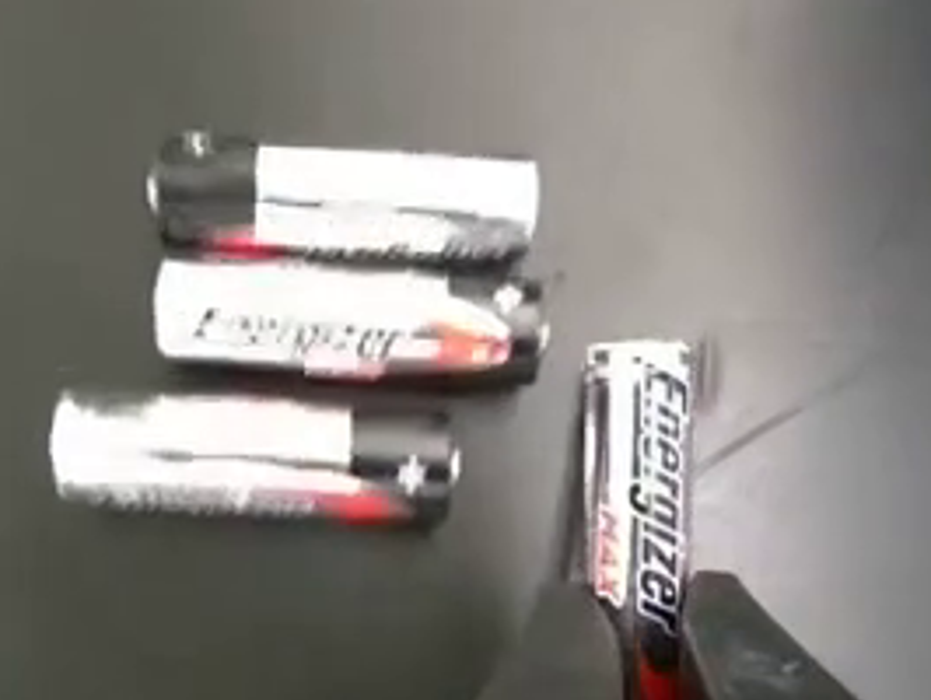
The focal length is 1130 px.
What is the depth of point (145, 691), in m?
0.146
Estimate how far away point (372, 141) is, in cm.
15.8
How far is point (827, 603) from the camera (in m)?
0.156
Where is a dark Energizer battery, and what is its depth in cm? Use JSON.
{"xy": [204, 456], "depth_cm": 14.2}
